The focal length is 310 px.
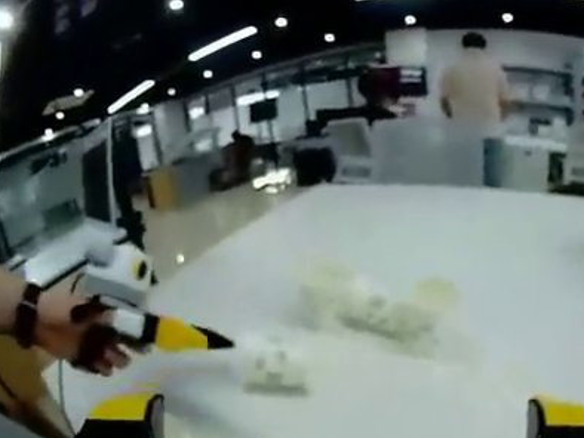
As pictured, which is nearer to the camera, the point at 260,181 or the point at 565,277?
the point at 565,277

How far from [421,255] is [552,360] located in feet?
1.161

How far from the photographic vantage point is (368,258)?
628 millimetres

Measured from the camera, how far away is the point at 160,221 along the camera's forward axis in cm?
459.4

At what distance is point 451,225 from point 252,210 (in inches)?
137.54

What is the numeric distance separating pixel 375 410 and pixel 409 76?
309.9 cm

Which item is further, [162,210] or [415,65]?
[162,210]

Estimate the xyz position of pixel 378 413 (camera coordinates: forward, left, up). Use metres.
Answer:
(0.274, -0.086, -0.203)

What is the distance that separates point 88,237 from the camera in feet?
2.151

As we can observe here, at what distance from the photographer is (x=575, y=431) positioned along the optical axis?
0.046m

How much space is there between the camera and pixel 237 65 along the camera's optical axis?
5543mm

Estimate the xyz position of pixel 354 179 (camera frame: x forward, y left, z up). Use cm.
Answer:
(244.8, -49.0, 31.6)

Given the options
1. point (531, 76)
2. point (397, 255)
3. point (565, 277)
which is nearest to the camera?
point (565, 277)

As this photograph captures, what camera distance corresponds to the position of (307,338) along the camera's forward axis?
1.392 feet

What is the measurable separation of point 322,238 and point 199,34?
4.736 m

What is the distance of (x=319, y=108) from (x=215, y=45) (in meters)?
2.122

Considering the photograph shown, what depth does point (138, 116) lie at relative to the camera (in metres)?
5.388

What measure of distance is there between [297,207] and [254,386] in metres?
0.772

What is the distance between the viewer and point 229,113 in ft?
18.680

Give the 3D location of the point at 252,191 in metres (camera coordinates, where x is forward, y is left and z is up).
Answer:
(5.101, 0.641, 0.451)

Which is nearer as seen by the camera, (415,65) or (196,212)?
(415,65)

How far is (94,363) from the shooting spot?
268mm

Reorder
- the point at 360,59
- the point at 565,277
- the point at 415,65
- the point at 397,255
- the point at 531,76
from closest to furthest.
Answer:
the point at 565,277 → the point at 397,255 → the point at 415,65 → the point at 531,76 → the point at 360,59
